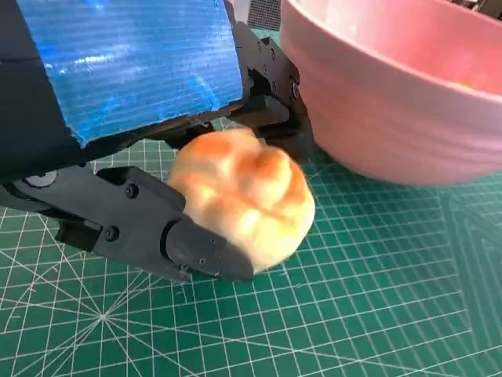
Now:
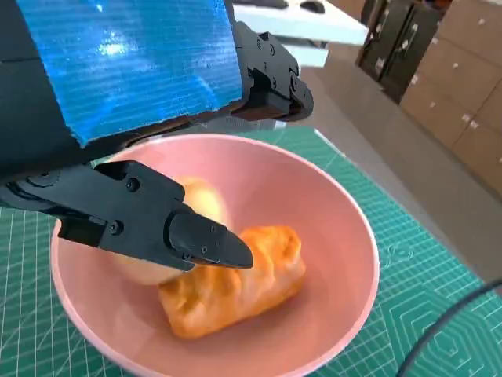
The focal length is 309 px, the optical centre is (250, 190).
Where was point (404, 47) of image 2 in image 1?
out of view
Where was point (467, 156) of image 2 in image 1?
out of view
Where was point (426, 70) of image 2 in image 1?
out of view
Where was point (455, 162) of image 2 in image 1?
out of view
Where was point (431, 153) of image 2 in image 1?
out of view
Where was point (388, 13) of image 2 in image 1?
out of view
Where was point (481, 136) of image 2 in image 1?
out of view
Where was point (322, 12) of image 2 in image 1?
out of view
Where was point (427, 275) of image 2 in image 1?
out of view
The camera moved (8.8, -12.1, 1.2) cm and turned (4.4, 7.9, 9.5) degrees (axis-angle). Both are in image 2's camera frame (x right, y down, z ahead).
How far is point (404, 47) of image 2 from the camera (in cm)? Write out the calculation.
Match in image 1: out of view, so can't triangulate
Depth by eye ≈ 235.3 cm
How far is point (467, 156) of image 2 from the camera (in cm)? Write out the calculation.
Match in image 1: out of view, so can't triangulate
Depth by eye ≈ 176.5 cm
